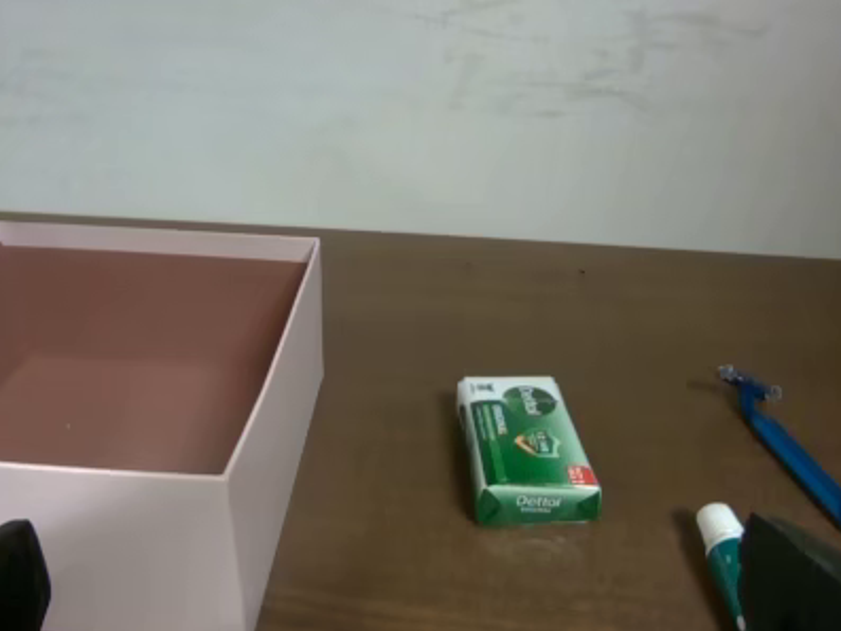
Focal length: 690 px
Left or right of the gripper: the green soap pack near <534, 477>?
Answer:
right
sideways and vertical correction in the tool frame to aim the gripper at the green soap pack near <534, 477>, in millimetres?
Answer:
right 72, down 131
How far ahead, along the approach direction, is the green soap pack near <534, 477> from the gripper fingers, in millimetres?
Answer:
183
